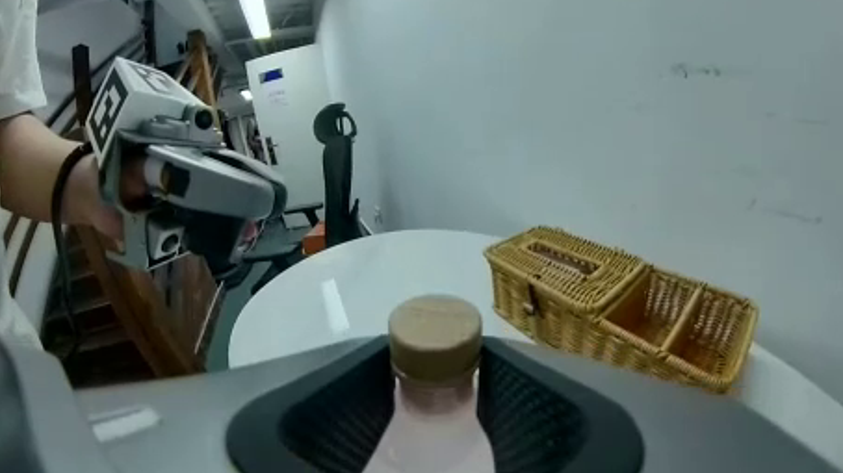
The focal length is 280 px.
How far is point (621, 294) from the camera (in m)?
0.264
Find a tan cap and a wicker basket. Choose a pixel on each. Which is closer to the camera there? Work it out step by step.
Tan cap: pixel (437, 332), depth ≈ 9.3 cm
Wicker basket: pixel (556, 281), depth ≈ 30.1 cm
Compare the depths: 9.3 < 30.1
Closer: tan cap
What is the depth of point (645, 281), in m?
0.288
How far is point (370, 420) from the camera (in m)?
0.084
